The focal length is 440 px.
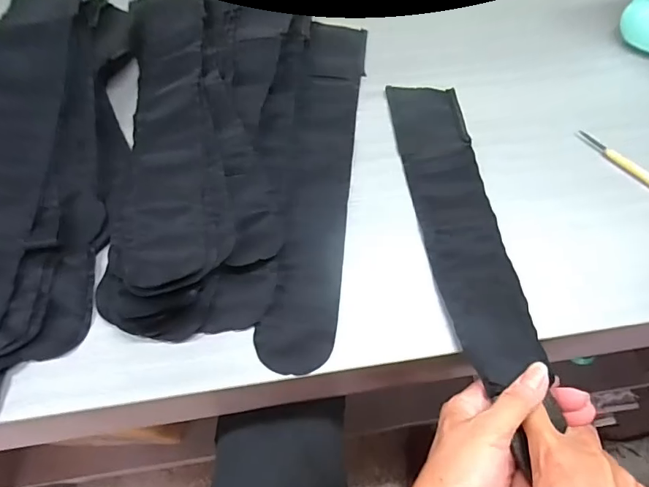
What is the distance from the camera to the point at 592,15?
52.7 cm

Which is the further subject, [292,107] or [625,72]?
[625,72]

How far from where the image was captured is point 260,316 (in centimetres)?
36.5

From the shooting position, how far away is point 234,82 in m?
0.461

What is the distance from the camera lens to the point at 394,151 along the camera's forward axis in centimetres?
45.1

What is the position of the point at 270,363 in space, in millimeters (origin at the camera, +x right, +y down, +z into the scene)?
(-43, 95, 351)

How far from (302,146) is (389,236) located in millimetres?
126

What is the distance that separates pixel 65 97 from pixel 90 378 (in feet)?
0.864

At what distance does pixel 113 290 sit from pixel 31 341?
71mm

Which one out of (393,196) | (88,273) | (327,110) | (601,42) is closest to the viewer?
(88,273)

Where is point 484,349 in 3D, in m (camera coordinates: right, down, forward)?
(0.122, 0.081, 0.337)

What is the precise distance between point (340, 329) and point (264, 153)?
0.180 metres

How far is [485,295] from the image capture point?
0.362 m

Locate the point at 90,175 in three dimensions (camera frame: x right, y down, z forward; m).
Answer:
(-0.220, -0.063, 0.415)

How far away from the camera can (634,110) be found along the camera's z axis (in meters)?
0.556

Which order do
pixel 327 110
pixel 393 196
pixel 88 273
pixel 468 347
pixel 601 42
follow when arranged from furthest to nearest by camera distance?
1. pixel 601 42
2. pixel 327 110
3. pixel 393 196
4. pixel 88 273
5. pixel 468 347

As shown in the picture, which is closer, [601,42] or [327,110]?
[327,110]

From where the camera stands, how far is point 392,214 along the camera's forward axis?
41.7cm

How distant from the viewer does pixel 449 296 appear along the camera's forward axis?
0.367m

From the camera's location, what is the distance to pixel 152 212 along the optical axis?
0.375 meters

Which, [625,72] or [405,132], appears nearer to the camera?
[405,132]

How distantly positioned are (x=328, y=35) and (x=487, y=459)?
469 millimetres

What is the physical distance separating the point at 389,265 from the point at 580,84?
396 millimetres
